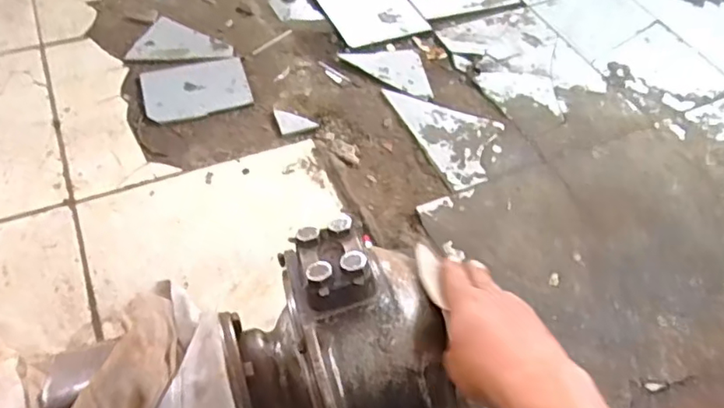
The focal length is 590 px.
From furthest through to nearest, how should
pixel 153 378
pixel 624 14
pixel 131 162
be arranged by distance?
pixel 624 14, pixel 131 162, pixel 153 378

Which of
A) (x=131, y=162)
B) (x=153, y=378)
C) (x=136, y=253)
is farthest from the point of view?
(x=131, y=162)

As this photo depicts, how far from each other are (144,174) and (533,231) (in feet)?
2.045

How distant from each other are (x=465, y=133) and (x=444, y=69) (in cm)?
16.6

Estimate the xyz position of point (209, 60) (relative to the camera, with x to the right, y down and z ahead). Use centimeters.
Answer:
(-28.3, -26.6, 108.2)

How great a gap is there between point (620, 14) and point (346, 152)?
0.679 meters

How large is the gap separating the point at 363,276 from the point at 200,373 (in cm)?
13.6

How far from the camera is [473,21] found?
1.188 m

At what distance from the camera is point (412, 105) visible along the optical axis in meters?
1.052

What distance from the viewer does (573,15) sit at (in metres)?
1.210

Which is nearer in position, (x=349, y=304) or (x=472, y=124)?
(x=349, y=304)

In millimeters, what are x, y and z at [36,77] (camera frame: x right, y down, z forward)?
(-572, -222, 1028)

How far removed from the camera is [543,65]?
3.702 feet

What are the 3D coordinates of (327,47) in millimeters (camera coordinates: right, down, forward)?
(-67, -303, 1131)

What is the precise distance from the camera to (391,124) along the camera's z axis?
103.1cm

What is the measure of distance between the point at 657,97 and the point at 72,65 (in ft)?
3.532

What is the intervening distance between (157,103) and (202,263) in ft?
1.074

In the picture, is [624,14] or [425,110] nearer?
[425,110]

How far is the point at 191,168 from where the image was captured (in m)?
0.957

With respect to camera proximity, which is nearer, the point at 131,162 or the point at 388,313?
the point at 388,313

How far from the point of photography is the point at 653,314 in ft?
2.755

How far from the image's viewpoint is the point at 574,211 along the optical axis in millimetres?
939

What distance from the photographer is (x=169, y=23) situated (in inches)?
44.25
